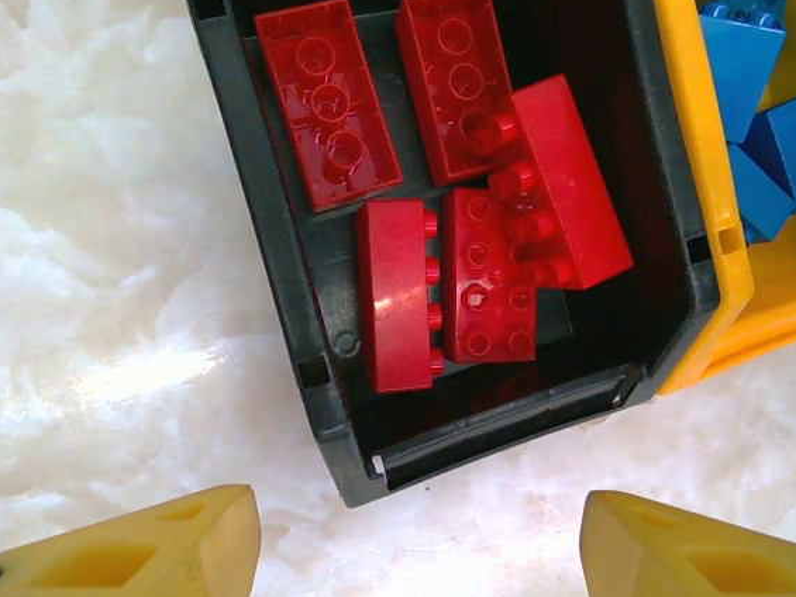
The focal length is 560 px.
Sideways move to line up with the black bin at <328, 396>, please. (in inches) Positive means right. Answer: -1
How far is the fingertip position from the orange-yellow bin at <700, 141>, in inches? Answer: 5
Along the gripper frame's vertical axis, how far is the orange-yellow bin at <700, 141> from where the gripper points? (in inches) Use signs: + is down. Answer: -2
